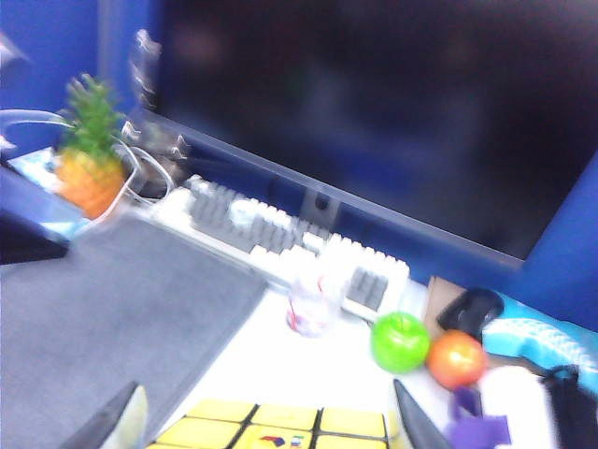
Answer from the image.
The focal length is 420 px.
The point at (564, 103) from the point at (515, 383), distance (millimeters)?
About 329 millimeters apart.

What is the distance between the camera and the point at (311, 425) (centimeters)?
Depth: 10.9 centimeters.

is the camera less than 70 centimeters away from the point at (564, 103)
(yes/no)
Yes.

